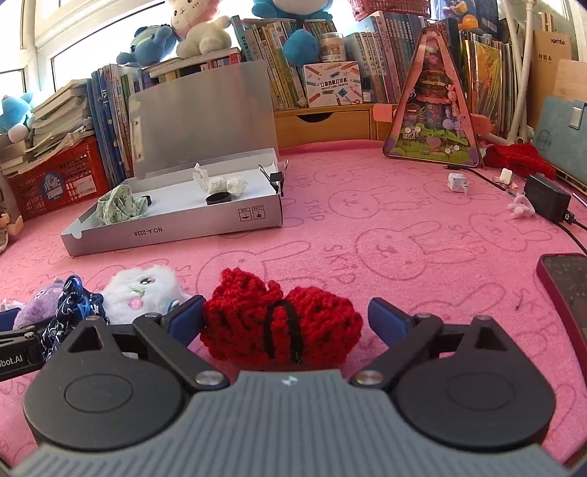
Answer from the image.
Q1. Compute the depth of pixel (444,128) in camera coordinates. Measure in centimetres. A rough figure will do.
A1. 40

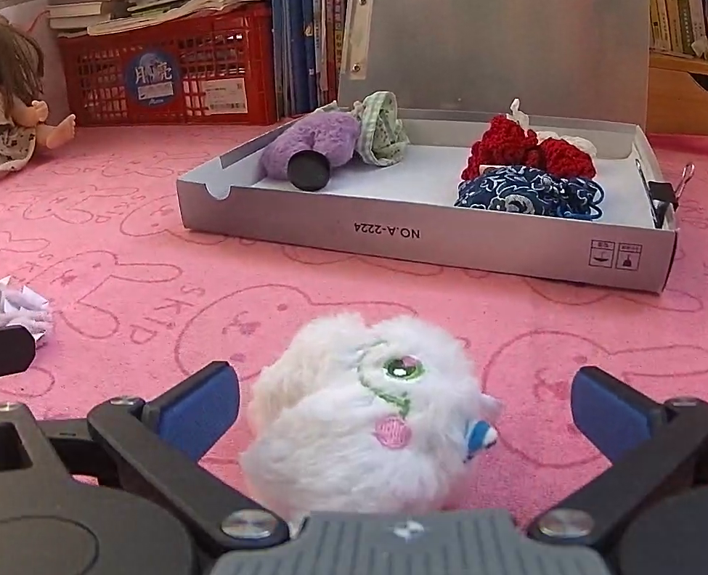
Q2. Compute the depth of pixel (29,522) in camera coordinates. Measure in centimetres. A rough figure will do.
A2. 5

